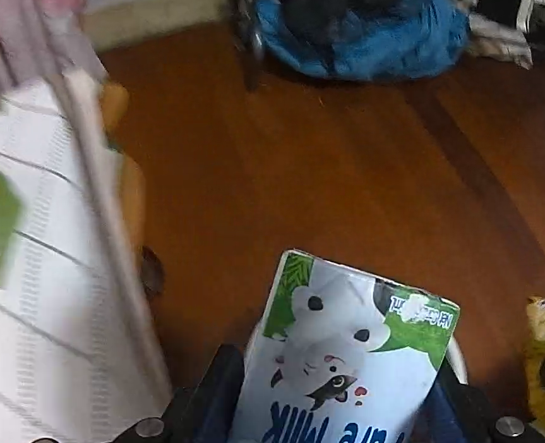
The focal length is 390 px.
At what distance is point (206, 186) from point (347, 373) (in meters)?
0.752

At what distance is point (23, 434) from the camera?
19.2 cm

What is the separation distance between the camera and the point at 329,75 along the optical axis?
0.904 meters

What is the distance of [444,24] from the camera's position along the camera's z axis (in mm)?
865

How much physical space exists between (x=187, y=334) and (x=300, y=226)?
0.308 meters

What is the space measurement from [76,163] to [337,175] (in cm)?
63.3

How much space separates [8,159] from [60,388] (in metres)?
0.212

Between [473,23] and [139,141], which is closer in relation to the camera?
[139,141]

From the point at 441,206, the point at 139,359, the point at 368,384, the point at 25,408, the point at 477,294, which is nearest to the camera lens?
the point at 368,384

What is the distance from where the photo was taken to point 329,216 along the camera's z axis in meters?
0.800

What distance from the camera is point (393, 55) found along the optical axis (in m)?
0.879

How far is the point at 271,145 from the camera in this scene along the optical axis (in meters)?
0.882

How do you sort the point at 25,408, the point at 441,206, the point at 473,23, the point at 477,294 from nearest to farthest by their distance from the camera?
the point at 25,408, the point at 477,294, the point at 441,206, the point at 473,23

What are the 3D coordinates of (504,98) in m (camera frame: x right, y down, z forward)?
(0.749, -0.426, 1.069)

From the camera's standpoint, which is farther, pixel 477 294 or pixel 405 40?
pixel 405 40

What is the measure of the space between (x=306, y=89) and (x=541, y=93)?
2.999ft

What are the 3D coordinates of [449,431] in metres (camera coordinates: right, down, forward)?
(0.042, 0.051, 0.077)

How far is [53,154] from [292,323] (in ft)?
0.971

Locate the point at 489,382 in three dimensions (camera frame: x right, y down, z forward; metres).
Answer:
(0.430, 0.323, 0.640)

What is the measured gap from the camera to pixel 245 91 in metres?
0.965

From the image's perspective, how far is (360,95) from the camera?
0.989m

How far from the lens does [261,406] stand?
3.77 inches
